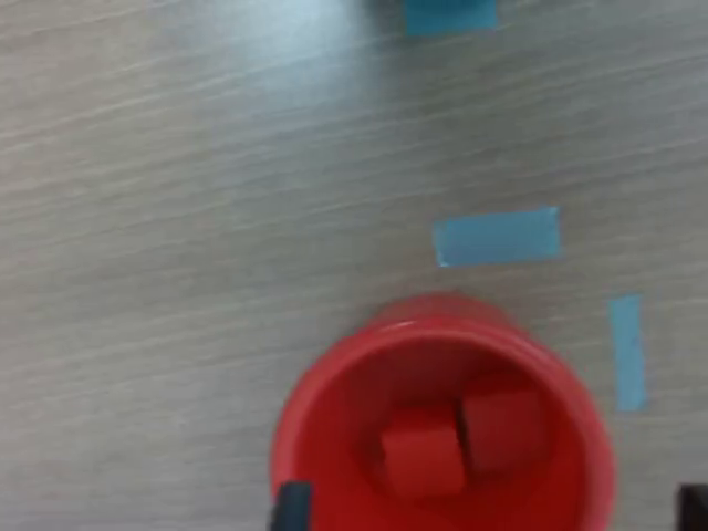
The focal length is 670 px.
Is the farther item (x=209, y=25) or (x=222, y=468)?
(x=222, y=468)

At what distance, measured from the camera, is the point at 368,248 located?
10.06 inches

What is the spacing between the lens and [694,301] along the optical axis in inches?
9.58

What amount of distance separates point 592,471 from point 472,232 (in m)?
0.096

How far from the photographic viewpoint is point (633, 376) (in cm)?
25.1

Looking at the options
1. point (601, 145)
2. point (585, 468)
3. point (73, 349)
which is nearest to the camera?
point (585, 468)

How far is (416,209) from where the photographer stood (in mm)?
250

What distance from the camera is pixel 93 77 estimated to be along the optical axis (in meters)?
0.257

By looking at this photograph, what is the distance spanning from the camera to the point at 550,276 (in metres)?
0.248

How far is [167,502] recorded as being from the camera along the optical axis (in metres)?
0.287

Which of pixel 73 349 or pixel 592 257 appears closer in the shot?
pixel 592 257

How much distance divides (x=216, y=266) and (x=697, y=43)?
0.188 metres

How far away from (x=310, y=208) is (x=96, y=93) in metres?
0.092

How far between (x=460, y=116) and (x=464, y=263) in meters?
0.053

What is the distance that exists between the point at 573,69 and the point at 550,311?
0.282ft

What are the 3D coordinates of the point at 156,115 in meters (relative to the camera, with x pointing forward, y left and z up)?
(0.257, 0.074, 0.057)

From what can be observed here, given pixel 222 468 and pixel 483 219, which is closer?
pixel 483 219

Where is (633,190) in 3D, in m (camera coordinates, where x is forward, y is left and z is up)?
(0.239, -0.098, 0.027)

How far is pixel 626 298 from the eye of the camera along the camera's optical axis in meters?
0.246

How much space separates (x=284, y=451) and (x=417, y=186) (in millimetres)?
108

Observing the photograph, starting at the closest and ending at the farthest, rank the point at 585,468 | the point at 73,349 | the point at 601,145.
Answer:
the point at 585,468
the point at 601,145
the point at 73,349

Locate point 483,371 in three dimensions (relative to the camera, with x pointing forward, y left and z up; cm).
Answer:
(25.2, -4.9, -3.9)

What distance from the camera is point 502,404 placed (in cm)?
24.2
